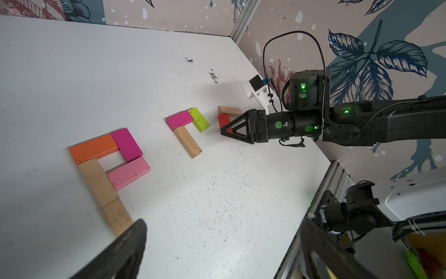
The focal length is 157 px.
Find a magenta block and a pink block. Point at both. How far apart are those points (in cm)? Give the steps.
Magenta block: pixel (126, 144), depth ≈ 28.8 cm
Pink block: pixel (129, 172), depth ≈ 26.8 cm
Offset in the image plane ≈ 4.6 cm
Depth offset = 28.8 − 26.8 = 2.0 cm
Total distance = √(offset in the image plane² + depth offset²) = √(4.6² + 2.0²) = 5.0 cm
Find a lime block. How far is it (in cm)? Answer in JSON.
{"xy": [198, 119], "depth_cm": 40.0}
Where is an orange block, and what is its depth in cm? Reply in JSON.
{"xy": [94, 148], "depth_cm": 26.1}
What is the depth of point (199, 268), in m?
0.261
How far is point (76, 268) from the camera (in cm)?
20.0
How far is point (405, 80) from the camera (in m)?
0.448
